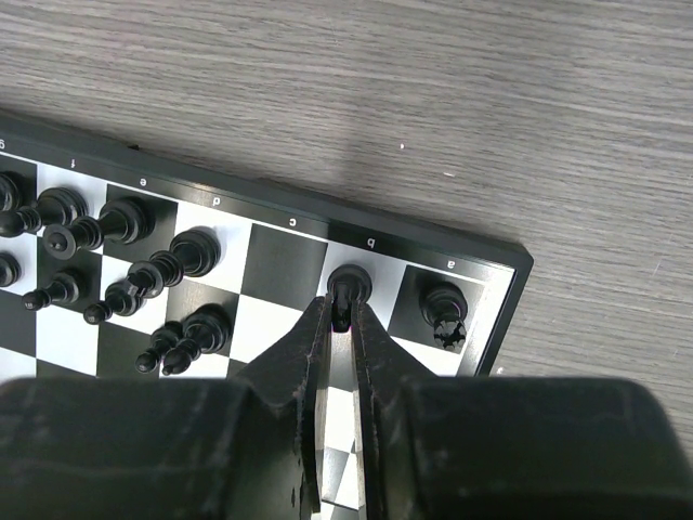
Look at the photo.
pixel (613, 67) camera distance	0.150 meters
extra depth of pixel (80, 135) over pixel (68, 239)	0.032 meters
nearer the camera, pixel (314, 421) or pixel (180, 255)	Pixel (314, 421)
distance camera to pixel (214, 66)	0.168 meters
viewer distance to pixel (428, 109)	0.162 meters
